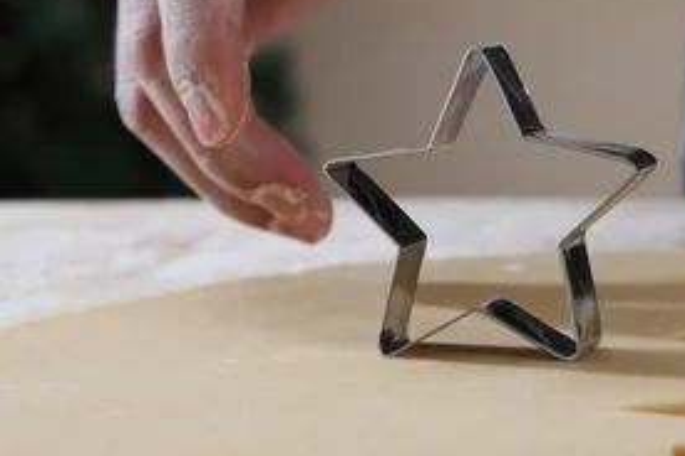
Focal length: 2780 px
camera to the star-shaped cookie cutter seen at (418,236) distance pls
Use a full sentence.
The star-shaped cookie cutter seen at (418,236) has a depth from the camera of 64.0 cm.
